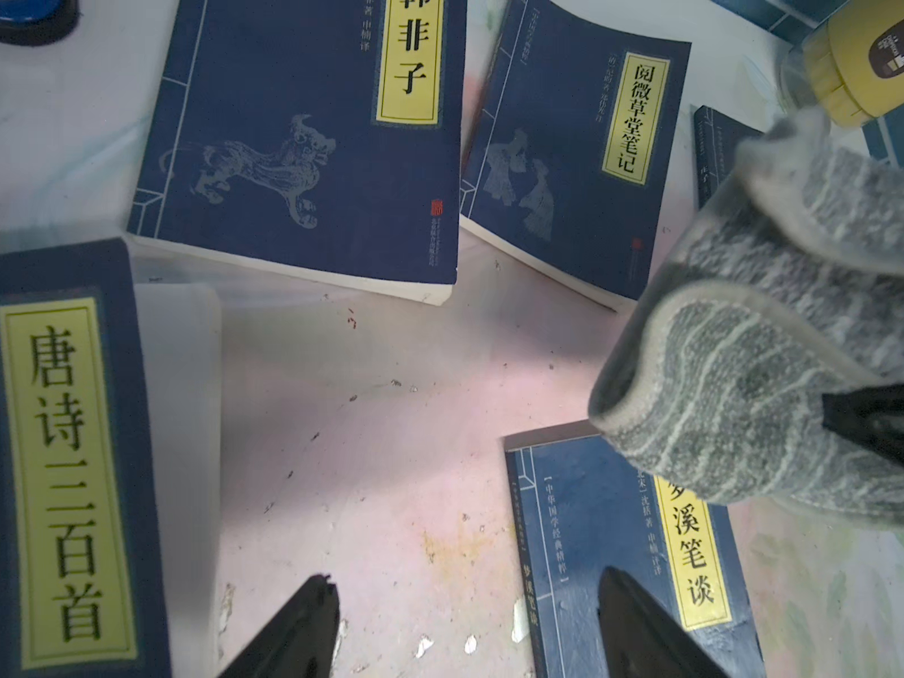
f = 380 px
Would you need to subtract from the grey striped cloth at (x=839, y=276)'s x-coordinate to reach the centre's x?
yes

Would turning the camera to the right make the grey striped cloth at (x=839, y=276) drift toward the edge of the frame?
no

